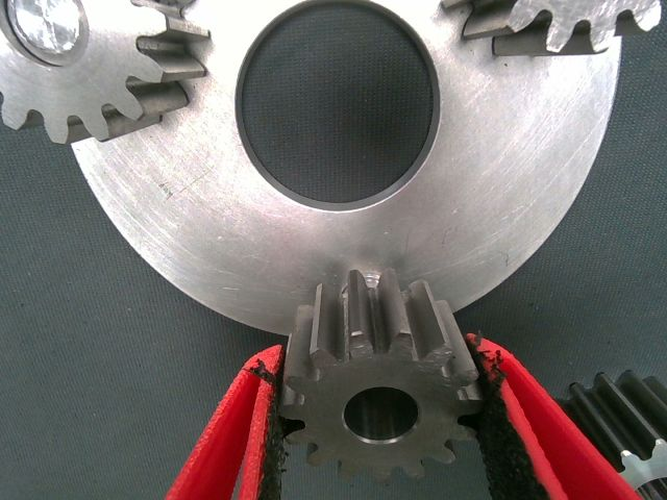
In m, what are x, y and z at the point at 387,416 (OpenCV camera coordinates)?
(0.010, 0.037, 0.085)

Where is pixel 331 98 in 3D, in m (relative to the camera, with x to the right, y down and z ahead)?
(-0.002, -0.038, 0.104)

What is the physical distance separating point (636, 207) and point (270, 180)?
10.9cm

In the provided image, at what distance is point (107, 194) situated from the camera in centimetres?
10.6

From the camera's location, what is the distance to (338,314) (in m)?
0.088

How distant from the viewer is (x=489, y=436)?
7.6 cm

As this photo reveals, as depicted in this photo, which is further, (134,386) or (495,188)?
(134,386)

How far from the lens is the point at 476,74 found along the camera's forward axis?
0.313 feet

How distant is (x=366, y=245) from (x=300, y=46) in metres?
0.055

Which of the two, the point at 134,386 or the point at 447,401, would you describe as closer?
the point at 447,401

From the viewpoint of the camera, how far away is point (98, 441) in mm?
156

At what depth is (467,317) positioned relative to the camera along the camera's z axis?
13.4 cm

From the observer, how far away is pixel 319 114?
10.6 cm

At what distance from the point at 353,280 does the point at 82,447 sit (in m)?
0.143

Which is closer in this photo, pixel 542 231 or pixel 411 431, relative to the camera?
pixel 411 431

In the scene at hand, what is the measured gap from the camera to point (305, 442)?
0.269 feet

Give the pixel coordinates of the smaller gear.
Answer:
[380, 385]

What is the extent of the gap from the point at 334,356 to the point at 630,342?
4.88 inches
